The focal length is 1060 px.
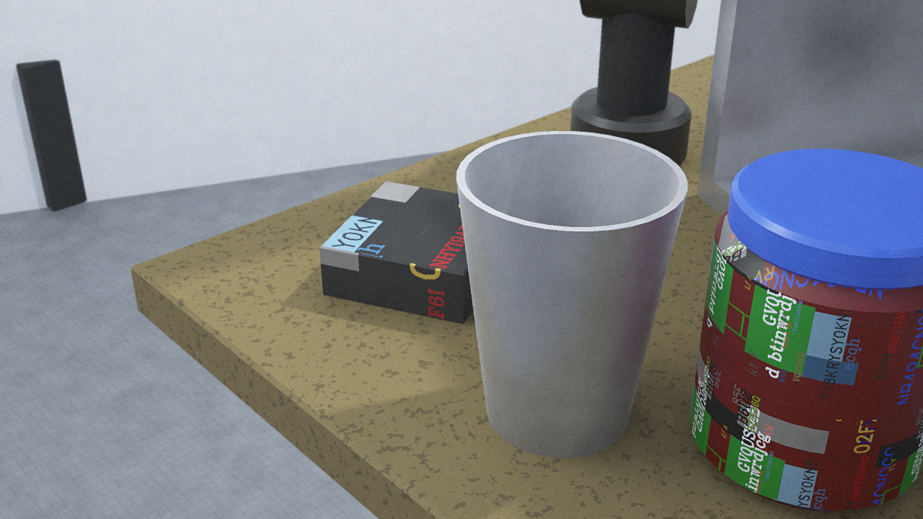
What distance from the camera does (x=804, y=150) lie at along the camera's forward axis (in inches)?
15.73

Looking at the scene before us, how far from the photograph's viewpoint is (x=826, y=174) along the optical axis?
1.251ft

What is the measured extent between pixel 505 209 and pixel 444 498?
11.5 cm

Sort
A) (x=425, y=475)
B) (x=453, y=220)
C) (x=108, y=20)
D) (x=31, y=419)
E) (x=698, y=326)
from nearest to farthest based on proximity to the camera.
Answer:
(x=425, y=475)
(x=698, y=326)
(x=453, y=220)
(x=31, y=419)
(x=108, y=20)

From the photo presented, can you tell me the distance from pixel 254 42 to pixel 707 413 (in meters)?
2.38

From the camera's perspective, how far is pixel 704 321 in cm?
39.9

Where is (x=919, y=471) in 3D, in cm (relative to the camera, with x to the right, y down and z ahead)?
(17.3, 8.0, 40.0)

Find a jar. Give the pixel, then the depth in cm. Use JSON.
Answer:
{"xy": [815, 331], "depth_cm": 34.8}

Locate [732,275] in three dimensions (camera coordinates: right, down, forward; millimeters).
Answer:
(94, 6, 367)

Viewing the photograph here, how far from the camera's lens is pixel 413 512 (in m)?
0.40

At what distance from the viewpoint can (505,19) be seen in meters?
2.81

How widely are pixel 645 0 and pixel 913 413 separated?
0.30m

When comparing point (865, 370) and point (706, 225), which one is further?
point (706, 225)

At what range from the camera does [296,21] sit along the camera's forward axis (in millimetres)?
2629

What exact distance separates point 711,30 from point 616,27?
2569 millimetres

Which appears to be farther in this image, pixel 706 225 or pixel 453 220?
pixel 706 225

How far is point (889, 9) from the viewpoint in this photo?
0.57 metres

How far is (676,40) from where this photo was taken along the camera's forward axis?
3.02 m
